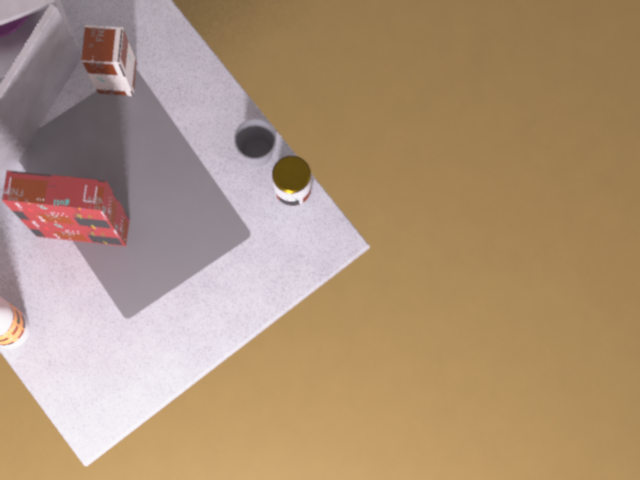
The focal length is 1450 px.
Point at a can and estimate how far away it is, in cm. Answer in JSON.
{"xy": [292, 180], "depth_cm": 271.5}
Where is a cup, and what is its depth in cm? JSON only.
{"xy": [255, 141], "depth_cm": 284.1}
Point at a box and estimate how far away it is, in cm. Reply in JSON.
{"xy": [66, 207], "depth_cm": 250.8}
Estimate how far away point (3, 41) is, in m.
2.87
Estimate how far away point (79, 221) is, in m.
2.62
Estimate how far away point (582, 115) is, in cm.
360.0
